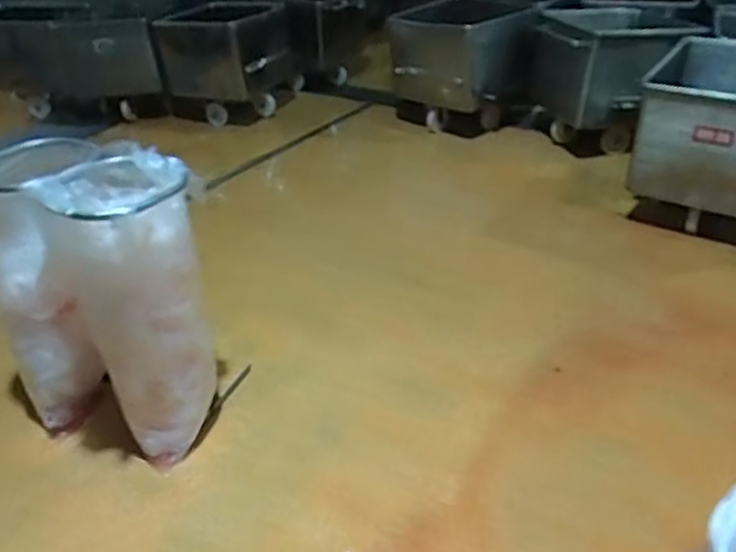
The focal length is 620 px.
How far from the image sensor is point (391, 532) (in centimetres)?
152.2

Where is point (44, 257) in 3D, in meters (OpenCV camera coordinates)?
(-0.834, -0.047, 1.570)

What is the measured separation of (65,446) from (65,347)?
0.29 m

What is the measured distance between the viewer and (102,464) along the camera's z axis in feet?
5.63

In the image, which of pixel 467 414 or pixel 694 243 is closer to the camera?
pixel 467 414

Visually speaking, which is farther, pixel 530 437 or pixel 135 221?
pixel 530 437

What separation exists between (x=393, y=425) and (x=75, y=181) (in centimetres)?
106.9

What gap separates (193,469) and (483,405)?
2.775 ft

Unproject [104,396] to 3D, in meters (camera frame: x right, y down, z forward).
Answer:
(-0.755, 0.345, 1.746)

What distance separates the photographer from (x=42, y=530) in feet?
5.00

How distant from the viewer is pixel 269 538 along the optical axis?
4.977 feet

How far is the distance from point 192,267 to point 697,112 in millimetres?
1821

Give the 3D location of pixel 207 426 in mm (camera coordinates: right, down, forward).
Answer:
(-469, 439, 1786)

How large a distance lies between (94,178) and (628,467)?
1.64m

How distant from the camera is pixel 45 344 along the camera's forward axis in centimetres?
168.5

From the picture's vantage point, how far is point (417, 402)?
1.83 metres

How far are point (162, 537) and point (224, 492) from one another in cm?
18.1

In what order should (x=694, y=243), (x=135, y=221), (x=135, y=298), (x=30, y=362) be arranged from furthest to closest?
1. (x=694, y=243)
2. (x=30, y=362)
3. (x=135, y=298)
4. (x=135, y=221)

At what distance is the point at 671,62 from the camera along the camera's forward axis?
7.589ft

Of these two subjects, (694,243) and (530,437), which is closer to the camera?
(530,437)

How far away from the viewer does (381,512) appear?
1.56 metres

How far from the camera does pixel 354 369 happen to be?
1932 millimetres

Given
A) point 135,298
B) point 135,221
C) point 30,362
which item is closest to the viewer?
point 135,221
